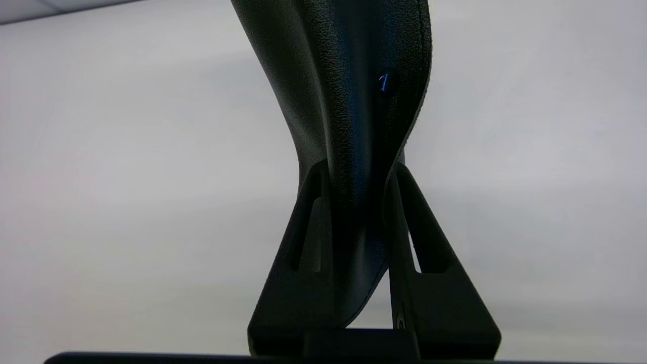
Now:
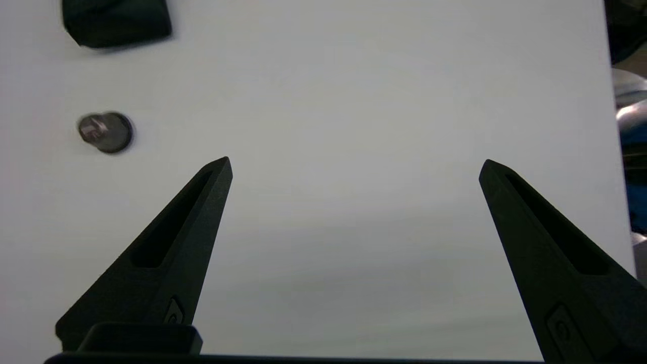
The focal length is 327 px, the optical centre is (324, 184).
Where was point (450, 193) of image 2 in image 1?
out of view
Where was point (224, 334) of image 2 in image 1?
out of view
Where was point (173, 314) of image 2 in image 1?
on the gripper
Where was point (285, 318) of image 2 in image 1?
out of view
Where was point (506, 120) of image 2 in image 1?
out of view
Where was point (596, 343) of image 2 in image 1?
on the gripper
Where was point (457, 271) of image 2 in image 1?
out of view
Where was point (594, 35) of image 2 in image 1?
out of view
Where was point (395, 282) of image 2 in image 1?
out of view
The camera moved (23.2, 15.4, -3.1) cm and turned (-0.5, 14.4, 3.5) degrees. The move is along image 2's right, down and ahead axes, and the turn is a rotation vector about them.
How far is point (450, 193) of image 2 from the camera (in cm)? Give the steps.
In image 1: out of view, so can't triangulate
Estimated depth ~ 28.6 cm
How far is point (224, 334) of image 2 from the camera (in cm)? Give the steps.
In image 1: out of view, so can't triangulate
Estimated depth ~ 26.7 cm
